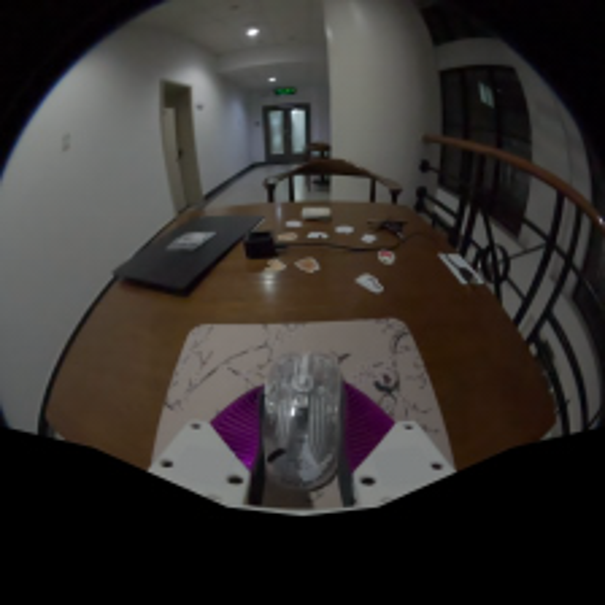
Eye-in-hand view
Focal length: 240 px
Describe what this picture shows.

A gripper holds a transparent computer mouse over a patterned mat on a wooden table, with a dark laptop, stickers and cables on it and a hallway behind.

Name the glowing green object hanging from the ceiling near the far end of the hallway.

An exit sign

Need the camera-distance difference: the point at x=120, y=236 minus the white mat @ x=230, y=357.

142.7 cm

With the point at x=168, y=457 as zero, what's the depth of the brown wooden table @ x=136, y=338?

18.0 cm

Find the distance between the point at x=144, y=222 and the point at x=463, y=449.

284.4 cm

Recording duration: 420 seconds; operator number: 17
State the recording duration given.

420 seconds

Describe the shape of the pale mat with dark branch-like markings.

It is roughly rectangular with rounded corners.

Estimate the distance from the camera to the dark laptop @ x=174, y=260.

38.9 cm

